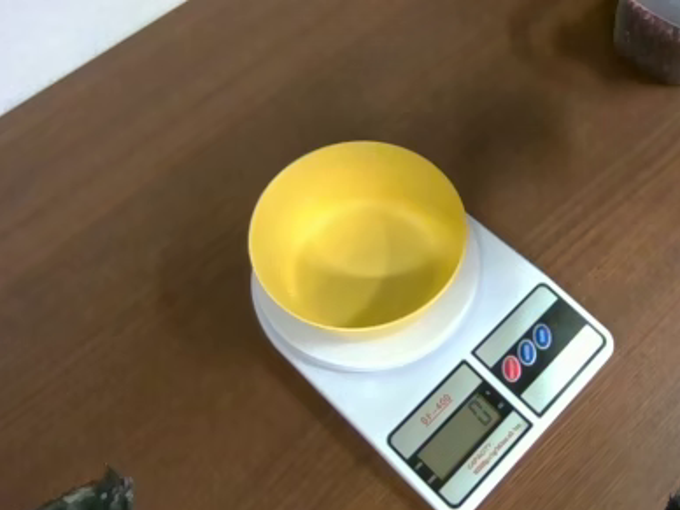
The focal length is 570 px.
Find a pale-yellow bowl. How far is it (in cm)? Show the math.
Pixel: (358, 233)
Endpoints: (288, 167), (427, 306)
Span in pixels = sqrt((427 - 288)^2 + (306 - 167)^2) = 197 px
Physical span ≈ 11.4 cm
Depth = focal length * physical span / span in pixels = 570 * 11.4 / 197 = 33.0 cm
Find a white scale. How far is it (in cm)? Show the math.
Pixel: (451, 391)
Endpoints: (341, 415), (509, 248)
Span in pixels = sqrt((509 - 341)^2 + (415 - 248)^2) = 237 px
Physical span ≈ 15.1 cm
Depth = focal length * physical span / span in pixels = 570 * 15.1 / 237 = 36.3 cm
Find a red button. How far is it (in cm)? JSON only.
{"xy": [510, 367], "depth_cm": 34.4}
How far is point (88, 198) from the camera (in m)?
0.429
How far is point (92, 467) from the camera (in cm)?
34.6
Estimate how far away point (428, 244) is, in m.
0.351
